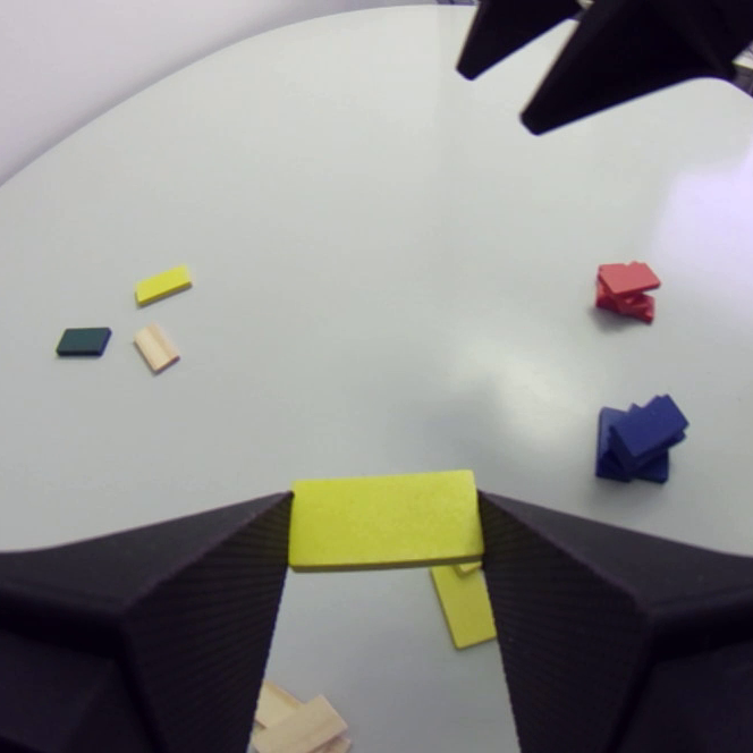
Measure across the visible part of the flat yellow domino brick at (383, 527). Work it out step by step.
Real span ≈ 2.5 cm
Edges: (380, 476), (386, 568)
Apparent span = √((386 − 380)² + (568 − 476)²) = 92 px
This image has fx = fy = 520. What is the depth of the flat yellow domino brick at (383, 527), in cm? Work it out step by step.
Depth = focal length × real span ÷ apparent span = 520 × 2.5 ÷ 92 = 14.1 cm
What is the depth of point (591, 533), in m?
0.089
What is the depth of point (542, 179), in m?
0.413
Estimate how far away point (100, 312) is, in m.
0.343
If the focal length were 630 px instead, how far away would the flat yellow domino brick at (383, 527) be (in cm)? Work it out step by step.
Depth = focal length × real span ÷ apparent span = 630 × 2.5 ÷ 92 = 17.1 cm
